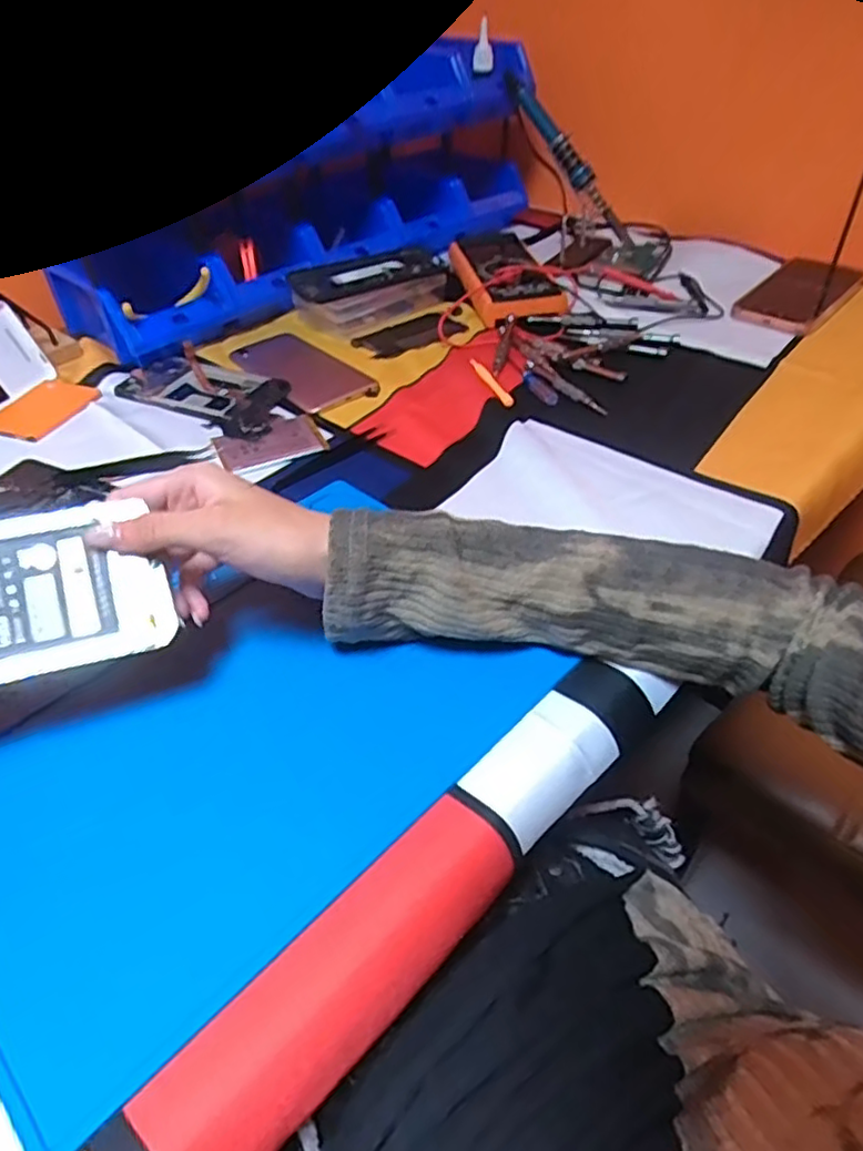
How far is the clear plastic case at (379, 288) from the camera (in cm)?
72.3
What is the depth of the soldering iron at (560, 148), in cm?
76.0
